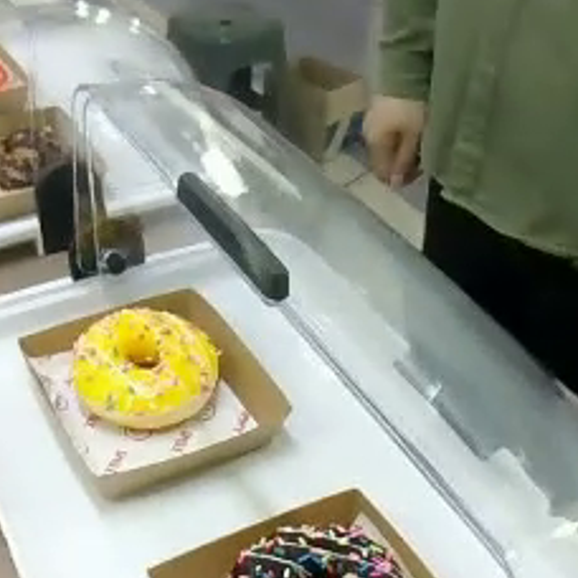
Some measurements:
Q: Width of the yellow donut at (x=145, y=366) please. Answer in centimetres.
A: 8.9 centimetres
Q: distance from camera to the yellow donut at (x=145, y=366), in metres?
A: 0.595 metres
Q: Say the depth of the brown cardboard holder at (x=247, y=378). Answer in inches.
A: 23.1 inches
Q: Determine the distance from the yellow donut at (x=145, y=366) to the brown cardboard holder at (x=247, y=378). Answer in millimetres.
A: 66 millimetres
